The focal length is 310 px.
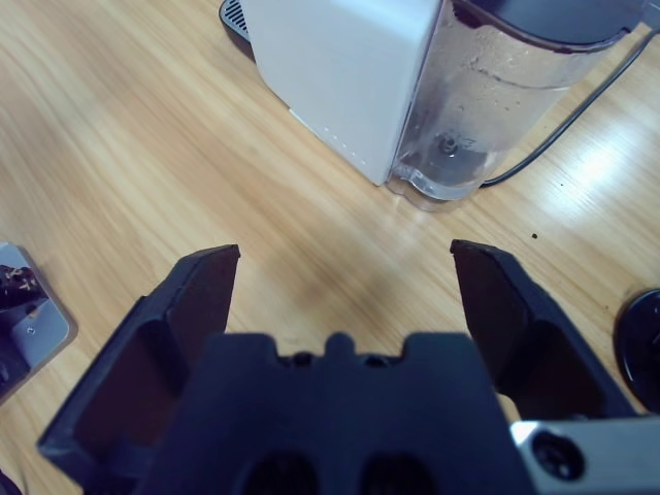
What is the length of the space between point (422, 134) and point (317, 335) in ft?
0.56

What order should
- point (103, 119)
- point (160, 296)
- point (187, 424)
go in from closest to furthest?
point (187, 424) < point (160, 296) < point (103, 119)

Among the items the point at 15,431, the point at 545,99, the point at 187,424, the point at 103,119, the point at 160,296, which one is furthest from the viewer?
the point at 103,119

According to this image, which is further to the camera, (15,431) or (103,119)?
(103,119)

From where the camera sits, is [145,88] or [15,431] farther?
[145,88]

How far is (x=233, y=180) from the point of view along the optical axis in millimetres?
288

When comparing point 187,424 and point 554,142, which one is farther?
point 554,142

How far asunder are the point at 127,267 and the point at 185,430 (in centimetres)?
27.1

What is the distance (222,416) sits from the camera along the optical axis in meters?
0.05

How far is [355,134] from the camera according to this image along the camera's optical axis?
25.2 cm

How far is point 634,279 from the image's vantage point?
268 mm

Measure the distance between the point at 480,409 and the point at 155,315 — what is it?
7.3 centimetres

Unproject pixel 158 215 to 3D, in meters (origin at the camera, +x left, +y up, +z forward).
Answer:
(0.163, 0.043, 0.277)

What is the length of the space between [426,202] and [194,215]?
209 millimetres

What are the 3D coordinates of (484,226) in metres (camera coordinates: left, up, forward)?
(-0.133, 0.033, 0.280)

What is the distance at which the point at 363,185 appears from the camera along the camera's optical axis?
11.42 inches

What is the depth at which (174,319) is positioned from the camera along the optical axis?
0.08 m

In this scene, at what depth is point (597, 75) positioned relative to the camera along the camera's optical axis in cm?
33.2

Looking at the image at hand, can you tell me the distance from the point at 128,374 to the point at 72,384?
0.24m

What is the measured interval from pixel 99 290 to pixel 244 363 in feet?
0.90

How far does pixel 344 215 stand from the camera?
0.28 meters

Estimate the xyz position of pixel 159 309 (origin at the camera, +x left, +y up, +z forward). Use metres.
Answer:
(0.045, -0.012, 0.077)

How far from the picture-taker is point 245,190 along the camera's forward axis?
0.29 metres
